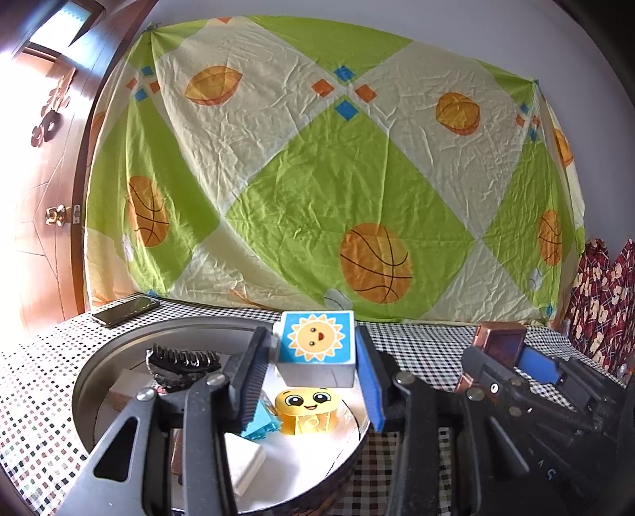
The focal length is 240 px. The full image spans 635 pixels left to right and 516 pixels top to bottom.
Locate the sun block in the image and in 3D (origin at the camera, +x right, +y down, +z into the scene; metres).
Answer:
(317, 346), at (0.003, 0.035, 0.111)

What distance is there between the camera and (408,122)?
405 mm

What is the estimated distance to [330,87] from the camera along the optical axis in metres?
0.395

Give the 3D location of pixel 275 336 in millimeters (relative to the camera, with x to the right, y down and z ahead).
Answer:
(-17, 32, 117)

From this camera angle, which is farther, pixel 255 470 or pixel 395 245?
pixel 395 245

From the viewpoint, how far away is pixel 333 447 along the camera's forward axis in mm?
177

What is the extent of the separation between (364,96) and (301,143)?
0.176 meters

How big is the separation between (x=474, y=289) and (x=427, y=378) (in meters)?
0.287

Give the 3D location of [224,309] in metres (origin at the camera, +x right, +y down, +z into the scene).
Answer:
(-0.186, 0.083, 0.501)

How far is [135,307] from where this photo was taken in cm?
41.1

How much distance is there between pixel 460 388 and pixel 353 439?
0.111 m

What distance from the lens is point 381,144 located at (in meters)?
0.416

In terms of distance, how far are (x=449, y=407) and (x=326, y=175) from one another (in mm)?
430

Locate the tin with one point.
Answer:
[99,381]

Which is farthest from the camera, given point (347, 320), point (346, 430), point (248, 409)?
point (346, 430)

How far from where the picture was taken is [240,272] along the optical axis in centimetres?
49.3

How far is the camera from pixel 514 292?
0.460 m

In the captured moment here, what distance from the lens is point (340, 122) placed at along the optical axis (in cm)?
41.0

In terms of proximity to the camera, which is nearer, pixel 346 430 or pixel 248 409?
pixel 248 409
